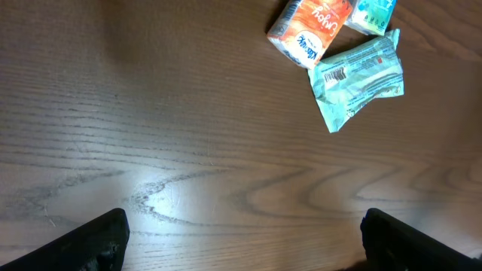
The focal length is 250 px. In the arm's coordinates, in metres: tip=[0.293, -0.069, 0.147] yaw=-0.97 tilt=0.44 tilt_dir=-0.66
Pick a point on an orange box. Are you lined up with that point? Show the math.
Orange box: pixel (306, 26)
Spot straight below the gripper: (174, 122)
Gap right in the picture ≈ 0.117 m
Gap up in the picture ≈ 0.084 m
Picture right, in the arm's axes = (cos(yaw), sin(yaw)) = (cos(-0.97), sin(-0.97)) = (0.565, -0.825)
Picture up, in the arm's axes = (-sin(yaw), cos(yaw)) = (0.825, 0.565)
Move = gap right · picture right + gap up · picture up = 0.117 · (0.565, -0.825) + 0.084 · (0.825, 0.565) = (0.135, -0.049) m
Target = tip + move = (0.293, -0.069) + (0.135, -0.049) = (0.428, -0.118) m
Length of the move = √(0.135² + (-0.049)²) = 0.144 m
Lined up (within 0.02 m)? 0.144 ≥ 0.02, so no
